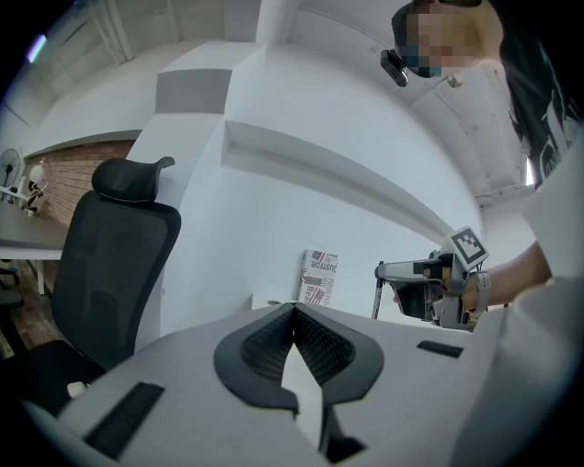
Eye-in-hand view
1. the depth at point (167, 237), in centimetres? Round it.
The camera is 26 cm from point (167, 237).
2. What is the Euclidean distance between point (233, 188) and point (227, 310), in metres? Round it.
Best guess: 0.57 m.
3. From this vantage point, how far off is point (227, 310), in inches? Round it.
It's about 22 in away.
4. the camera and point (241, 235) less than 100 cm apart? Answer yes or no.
Yes.
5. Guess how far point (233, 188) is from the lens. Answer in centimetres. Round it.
The camera is 62 cm from point (233, 188).
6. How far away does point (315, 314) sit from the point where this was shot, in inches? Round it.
I'd say 3 in.
